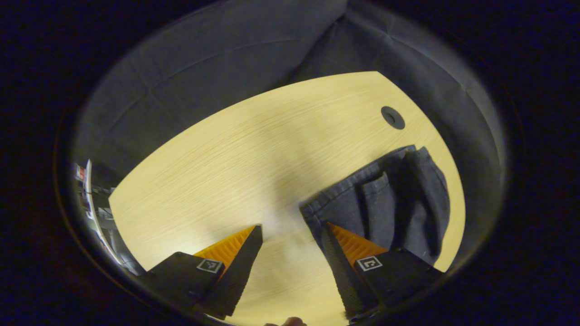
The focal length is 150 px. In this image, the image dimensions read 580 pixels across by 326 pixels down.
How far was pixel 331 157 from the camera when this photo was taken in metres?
0.18

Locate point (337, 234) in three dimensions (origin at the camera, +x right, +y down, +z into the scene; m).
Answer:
(0.045, 0.075, 0.117)

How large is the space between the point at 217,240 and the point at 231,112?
215mm

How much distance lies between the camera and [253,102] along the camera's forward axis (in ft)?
0.71

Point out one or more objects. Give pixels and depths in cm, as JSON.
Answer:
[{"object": "light wooden table", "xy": [226, 172], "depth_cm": 17.5}]

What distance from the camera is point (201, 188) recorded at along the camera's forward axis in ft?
0.55

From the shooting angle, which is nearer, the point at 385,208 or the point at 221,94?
the point at 385,208

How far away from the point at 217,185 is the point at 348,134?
0.656ft

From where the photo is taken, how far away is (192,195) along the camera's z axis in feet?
0.53

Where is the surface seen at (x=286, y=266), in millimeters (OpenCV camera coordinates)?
(-4, 140, 136)

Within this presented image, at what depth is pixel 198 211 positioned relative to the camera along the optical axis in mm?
155

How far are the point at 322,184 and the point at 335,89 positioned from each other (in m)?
0.21

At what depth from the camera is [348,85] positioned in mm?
244

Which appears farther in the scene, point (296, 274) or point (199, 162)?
point (199, 162)

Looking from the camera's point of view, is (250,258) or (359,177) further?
(359,177)

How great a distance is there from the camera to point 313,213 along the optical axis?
5.99 inches

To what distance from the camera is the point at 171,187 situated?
16.4 centimetres

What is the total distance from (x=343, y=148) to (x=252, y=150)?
12.4cm
